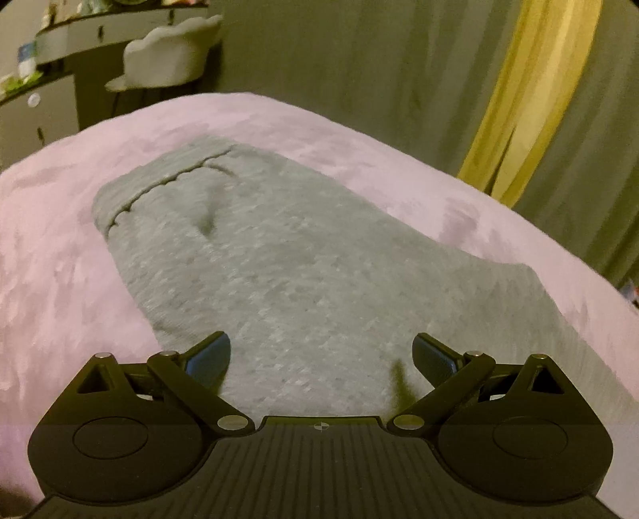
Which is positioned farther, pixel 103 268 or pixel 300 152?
pixel 300 152

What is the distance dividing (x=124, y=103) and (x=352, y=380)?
1728 millimetres

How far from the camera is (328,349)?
17.6cm

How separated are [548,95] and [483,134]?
33.5cm

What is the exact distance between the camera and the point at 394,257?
0.763ft

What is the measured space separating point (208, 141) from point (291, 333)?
0.635 feet

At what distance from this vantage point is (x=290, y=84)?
119.6 centimetres

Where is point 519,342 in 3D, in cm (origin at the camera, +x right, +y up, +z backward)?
(16.3, -6.2, -19.8)

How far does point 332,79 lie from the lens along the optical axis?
1.105 meters

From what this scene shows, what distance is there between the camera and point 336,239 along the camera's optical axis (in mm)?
232

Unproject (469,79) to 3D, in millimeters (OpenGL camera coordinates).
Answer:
(563, 699, -855)

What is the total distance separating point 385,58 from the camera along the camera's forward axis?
3.130ft

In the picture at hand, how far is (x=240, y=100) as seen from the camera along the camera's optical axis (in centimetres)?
49.2

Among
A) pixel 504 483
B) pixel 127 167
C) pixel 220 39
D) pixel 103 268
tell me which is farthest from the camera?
pixel 220 39

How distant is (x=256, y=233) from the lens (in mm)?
208

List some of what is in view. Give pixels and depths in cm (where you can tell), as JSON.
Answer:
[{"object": "pink fleece blanket", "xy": [48, 248]}, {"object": "dresser", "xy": [48, 92]}, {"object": "white chair", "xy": [167, 60], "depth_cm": 92.1}]

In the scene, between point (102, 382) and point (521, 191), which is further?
point (521, 191)

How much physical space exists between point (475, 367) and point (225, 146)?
254 mm
